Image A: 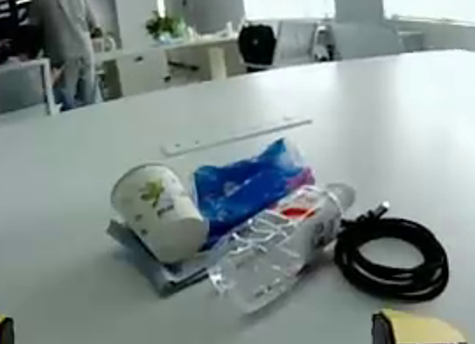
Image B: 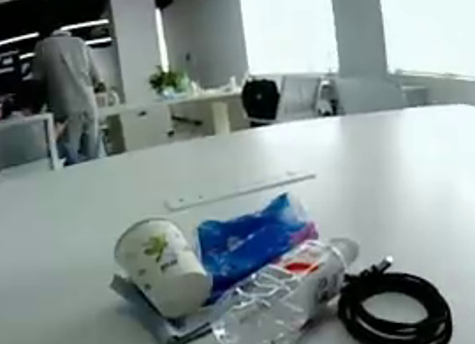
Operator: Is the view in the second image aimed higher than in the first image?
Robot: Yes
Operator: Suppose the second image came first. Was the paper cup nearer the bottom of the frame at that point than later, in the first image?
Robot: Yes
